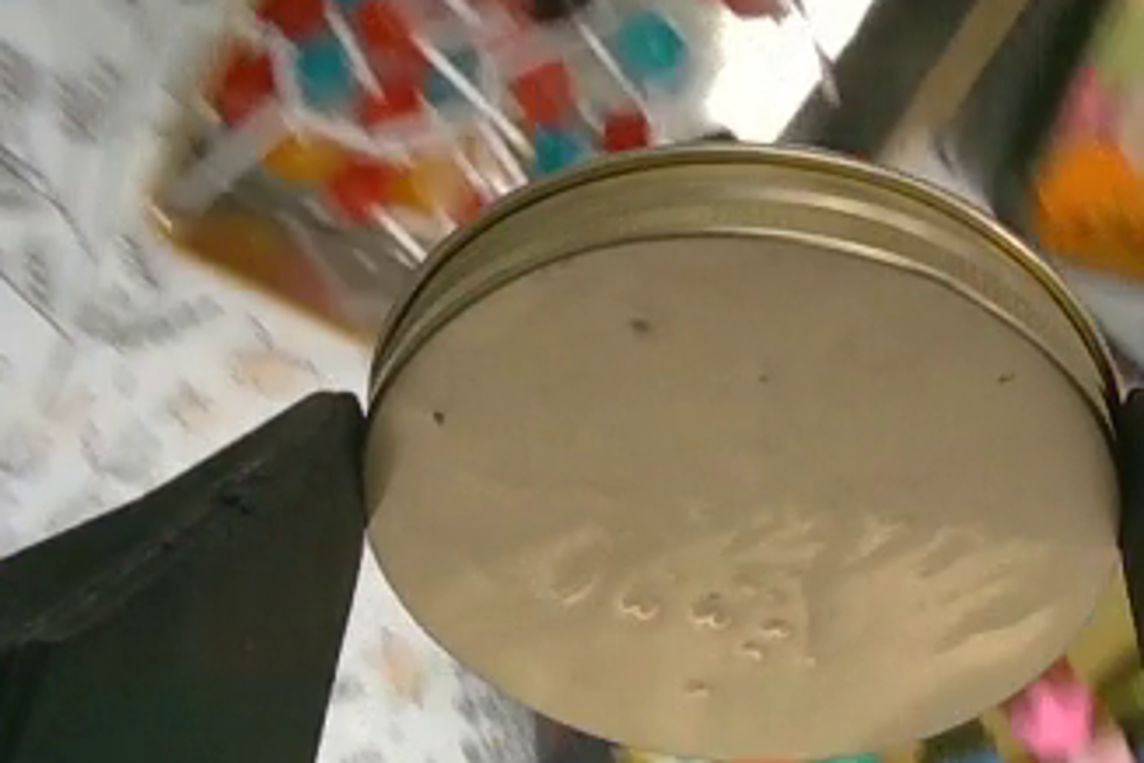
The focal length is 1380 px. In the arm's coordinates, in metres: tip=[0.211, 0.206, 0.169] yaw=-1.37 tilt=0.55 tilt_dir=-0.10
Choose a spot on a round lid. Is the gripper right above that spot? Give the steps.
Round lid: at (743, 446)
Going straight down, the gripper lands at: (747, 426)
Error right in the image ~ -0.002 m
Error up in the image ~ 0.004 m
Image right, in the arm's axes = (cos(yaw), sin(yaw)) = (cos(-1.37), sin(-1.37)) = (0.199, -0.980)
Image up, in the arm's axes = (-sin(yaw), cos(yaw)) = (0.980, 0.199)
Move = error right * image right + error up * image up = -0.002 * (0.199, -0.980) + 0.004 * (0.980, 0.199) = (0.004, 0.003) m
New position = tip + move = (0.211, 0.206) + (0.004, 0.003) = (0.215, 0.209) m
Distance to move = sqrt(0.004**2 + 0.003**2) = 0.005 m
Lined up (within 0.02 m)? 0.005 < 0.02, so yes
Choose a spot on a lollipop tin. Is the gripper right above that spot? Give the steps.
Lollipop tin: at (795, 43)
Going straight down, the gripper lands at: (747, 426)
Error right in the image ~ 0.035 m
Error up in the image ~ 0.010 m
Image right, in the arm's axes = (cos(yaw), sin(yaw)) = (cos(-1.37), sin(-1.37)) = (0.199, -0.980)
Image up, in the arm's axes = (-sin(yaw), cos(yaw)) = (0.980, 0.199)
Move = error right * image right + error up * image up = 0.035 * (0.199, -0.980) + 0.010 * (0.980, 0.199) = (0.017, -0.032) m
New position = tip + move = (0.211, 0.206) + (0.017, -0.032) = (0.228, 0.174) m
Distance to move = sqrt(0.017**2 + (-0.032)**2) = 0.036 m
Lined up (within 0.02 m)? 0.036 >= 0.02, so no
